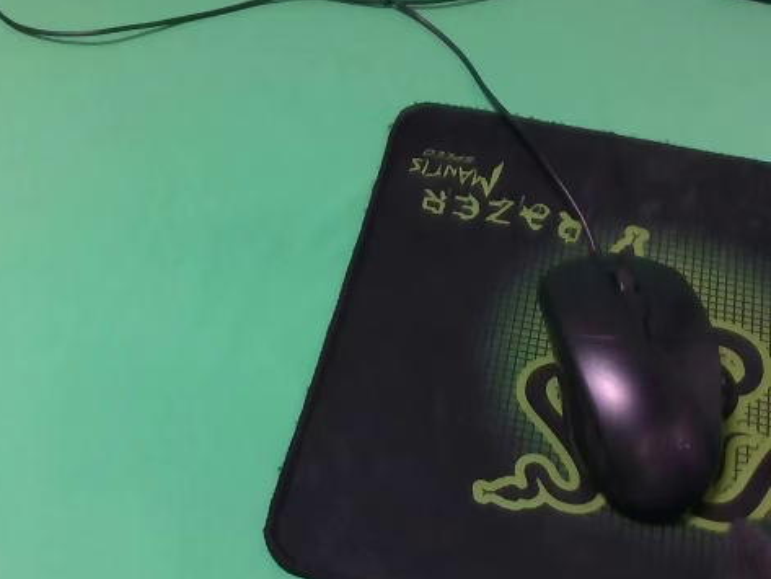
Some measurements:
length (the black mouse) - 109 millimetres
